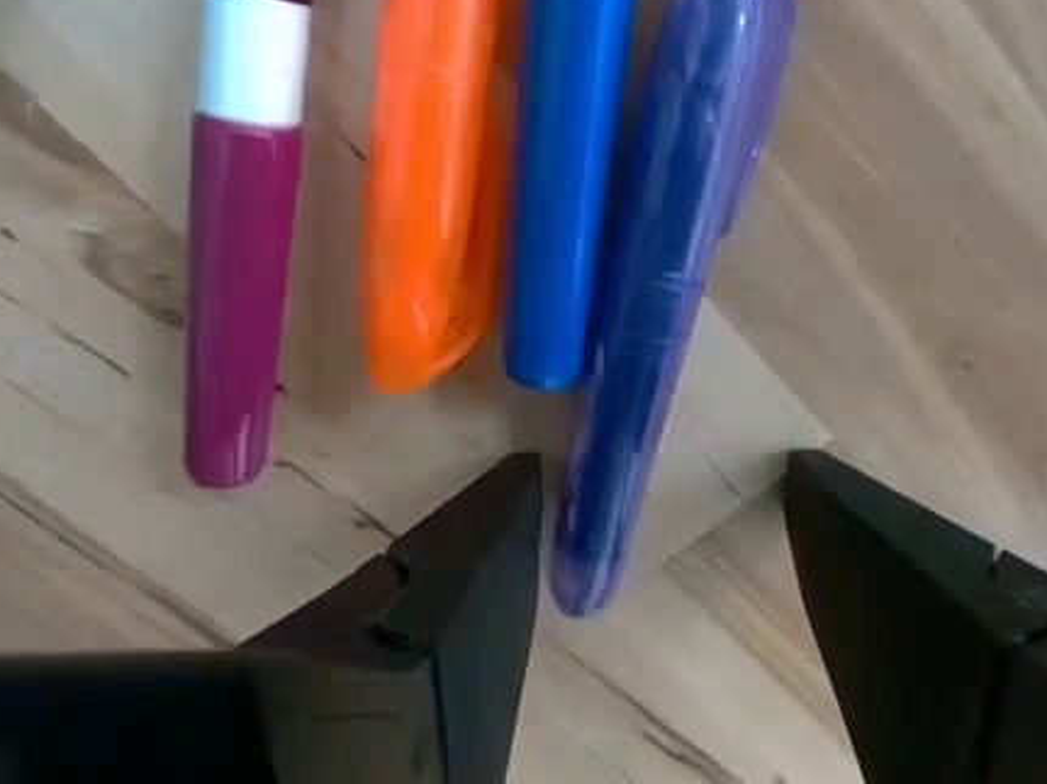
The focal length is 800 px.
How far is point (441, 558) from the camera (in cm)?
7.4
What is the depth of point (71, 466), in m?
0.119
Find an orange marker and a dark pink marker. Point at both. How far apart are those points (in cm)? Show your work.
Orange marker: pixel (441, 135), depth ≈ 8.9 cm
Dark pink marker: pixel (247, 171), depth ≈ 9.0 cm
Gap across the image ≈ 2.3 cm
Depth gap = 9.0 - 8.9 = 0.1 cm
Distance = √(gap across the image² + depth gap²) = √(2.3² + 0.1²) = 2.3 cm
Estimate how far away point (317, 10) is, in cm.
9.5
